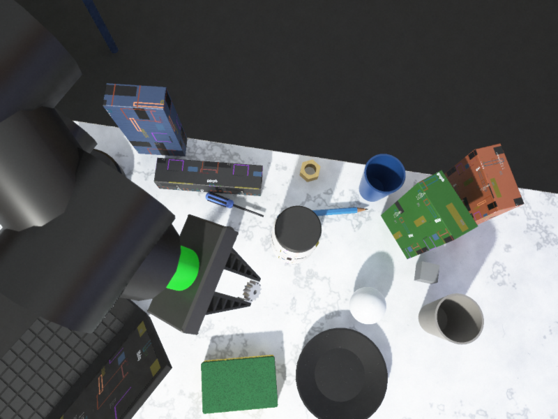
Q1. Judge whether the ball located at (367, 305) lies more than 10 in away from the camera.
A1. Yes.

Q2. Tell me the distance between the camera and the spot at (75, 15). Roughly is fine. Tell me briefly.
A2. Roughly 65 in.

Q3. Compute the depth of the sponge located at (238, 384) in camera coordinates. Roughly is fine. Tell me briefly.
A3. Looks like 26 in.

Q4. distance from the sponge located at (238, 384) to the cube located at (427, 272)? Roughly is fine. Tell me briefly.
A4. roughly 13 in

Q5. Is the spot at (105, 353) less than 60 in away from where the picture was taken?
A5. Yes.

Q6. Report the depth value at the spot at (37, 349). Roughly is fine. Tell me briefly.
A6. 26 in or so.

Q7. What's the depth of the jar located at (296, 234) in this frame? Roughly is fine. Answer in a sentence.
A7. That's 24 in.

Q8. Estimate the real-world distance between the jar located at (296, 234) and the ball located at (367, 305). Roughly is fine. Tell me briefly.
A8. Roughly 6 in.

